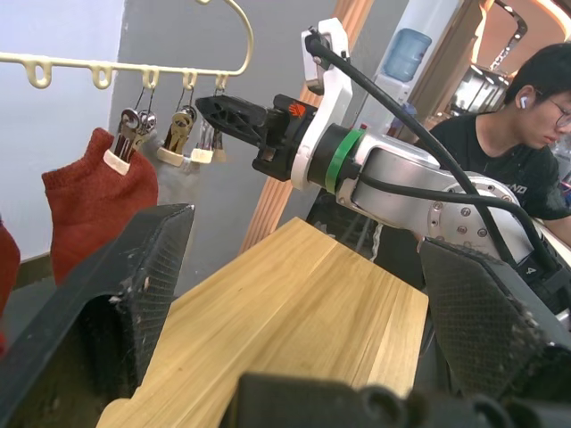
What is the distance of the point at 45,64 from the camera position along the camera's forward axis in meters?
0.201

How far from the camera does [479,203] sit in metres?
0.203

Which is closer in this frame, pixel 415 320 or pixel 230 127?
pixel 230 127

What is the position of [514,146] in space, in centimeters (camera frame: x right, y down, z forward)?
(58.2, -16.7, 88.4)

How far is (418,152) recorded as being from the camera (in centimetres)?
24.1

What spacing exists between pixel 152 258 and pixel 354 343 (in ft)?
1.519

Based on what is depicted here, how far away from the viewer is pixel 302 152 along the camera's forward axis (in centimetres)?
25.0

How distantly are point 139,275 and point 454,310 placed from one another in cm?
7.2

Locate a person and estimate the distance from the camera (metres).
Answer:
(526, 133), 0.838 metres

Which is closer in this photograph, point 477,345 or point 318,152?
point 477,345

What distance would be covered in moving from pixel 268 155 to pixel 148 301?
0.208m

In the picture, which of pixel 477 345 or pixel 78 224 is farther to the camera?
pixel 78 224

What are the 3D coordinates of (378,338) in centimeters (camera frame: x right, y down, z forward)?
(13.2, 17.9, 49.7)

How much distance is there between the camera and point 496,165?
2.983 feet

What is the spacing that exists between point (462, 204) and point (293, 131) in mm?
125

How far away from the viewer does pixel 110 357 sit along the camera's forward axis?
65 mm

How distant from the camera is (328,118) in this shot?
0.247m

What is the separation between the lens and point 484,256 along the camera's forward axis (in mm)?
84
